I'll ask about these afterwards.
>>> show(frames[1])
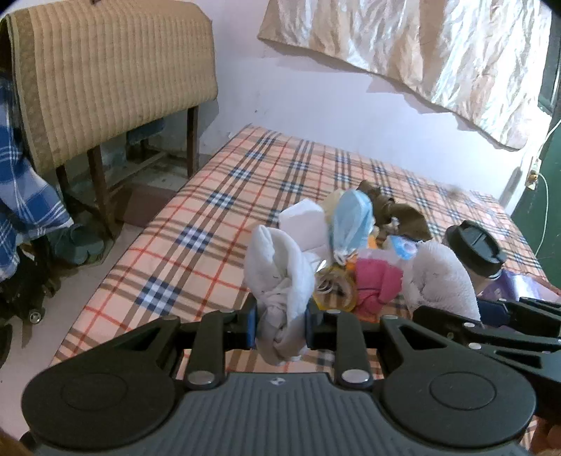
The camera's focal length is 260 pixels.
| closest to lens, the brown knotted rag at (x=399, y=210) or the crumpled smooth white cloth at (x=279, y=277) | the crumpled smooth white cloth |
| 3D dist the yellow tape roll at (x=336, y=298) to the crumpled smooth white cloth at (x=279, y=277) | 0.202 m |
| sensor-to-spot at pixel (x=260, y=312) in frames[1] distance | 0.125 m |
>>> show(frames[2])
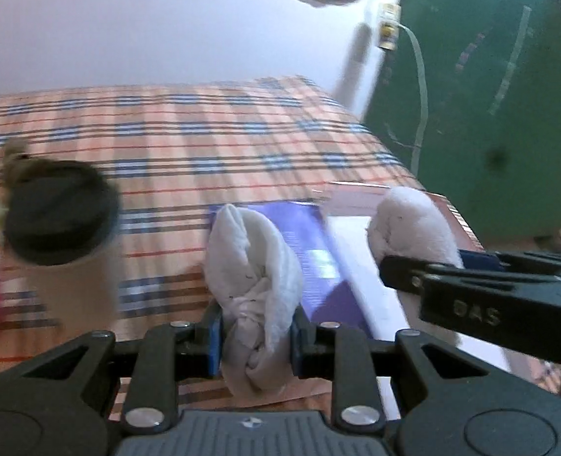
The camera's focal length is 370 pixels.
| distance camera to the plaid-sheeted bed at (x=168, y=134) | 0.501 m |
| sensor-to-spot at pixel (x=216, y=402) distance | 0.246 m |
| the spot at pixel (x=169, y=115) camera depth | 0.543 m |
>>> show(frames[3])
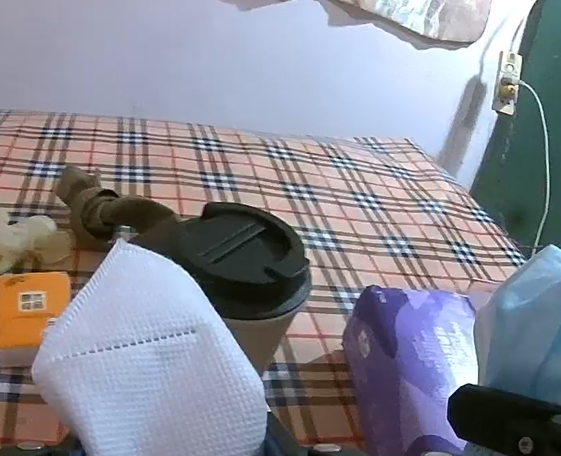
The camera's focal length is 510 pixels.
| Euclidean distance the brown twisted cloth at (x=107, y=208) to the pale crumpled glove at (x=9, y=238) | 0.085 m |
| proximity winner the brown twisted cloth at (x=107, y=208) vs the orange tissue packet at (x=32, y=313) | the orange tissue packet |
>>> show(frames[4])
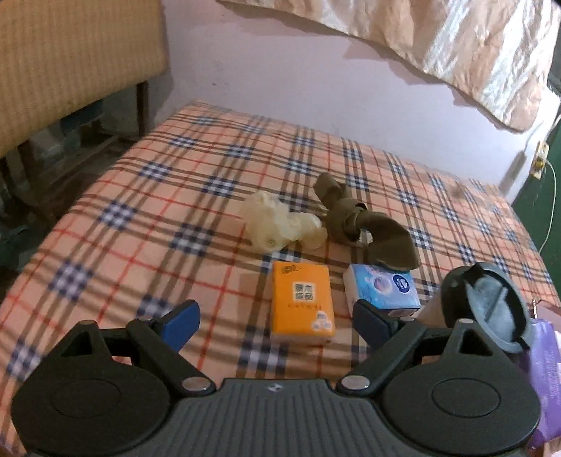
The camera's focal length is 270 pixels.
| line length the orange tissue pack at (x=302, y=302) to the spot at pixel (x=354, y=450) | 0.188 m |
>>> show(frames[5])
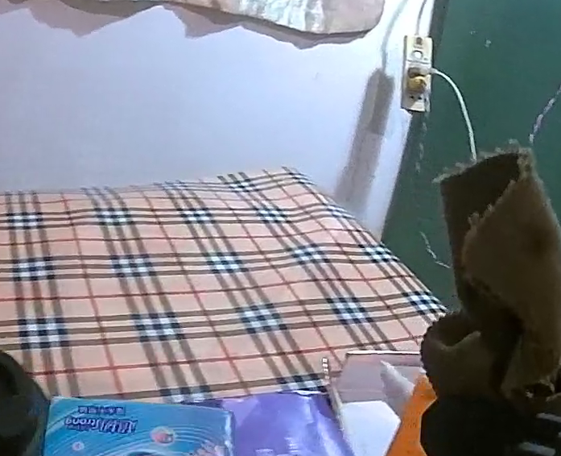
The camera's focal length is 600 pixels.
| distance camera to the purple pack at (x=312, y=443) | 0.317 m |
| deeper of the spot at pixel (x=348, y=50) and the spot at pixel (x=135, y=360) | the spot at pixel (x=348, y=50) |
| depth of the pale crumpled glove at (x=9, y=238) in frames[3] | 0.349 m |
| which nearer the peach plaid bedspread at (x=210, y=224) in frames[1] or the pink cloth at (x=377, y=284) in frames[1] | the pink cloth |
